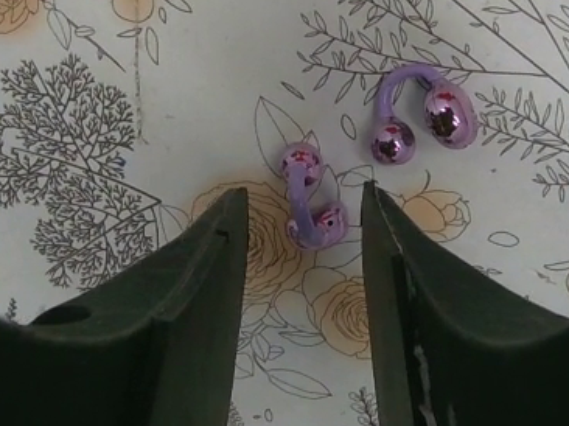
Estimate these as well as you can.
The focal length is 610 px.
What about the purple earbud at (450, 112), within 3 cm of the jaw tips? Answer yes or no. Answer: no
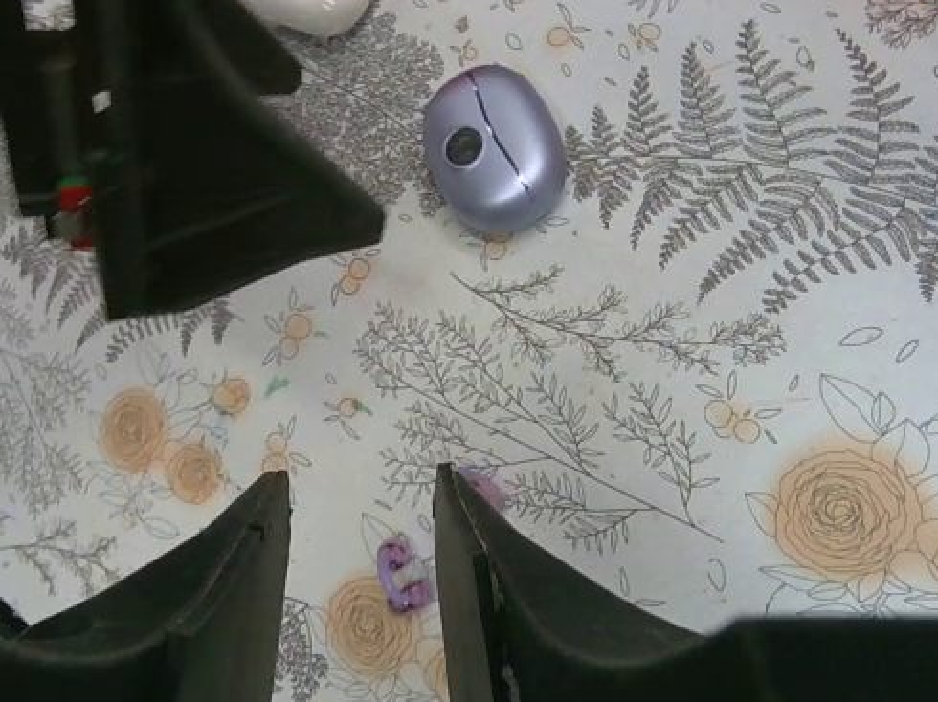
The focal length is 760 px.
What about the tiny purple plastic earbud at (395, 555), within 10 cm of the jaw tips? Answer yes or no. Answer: no
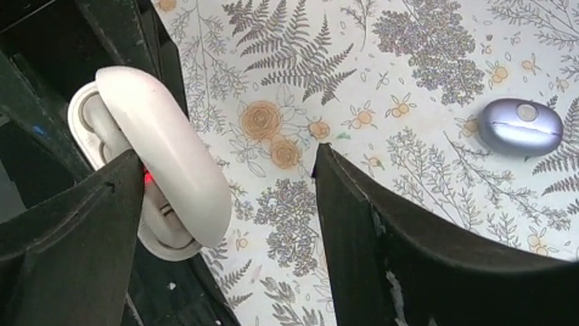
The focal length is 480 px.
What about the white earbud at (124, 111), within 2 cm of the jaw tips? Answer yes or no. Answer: no
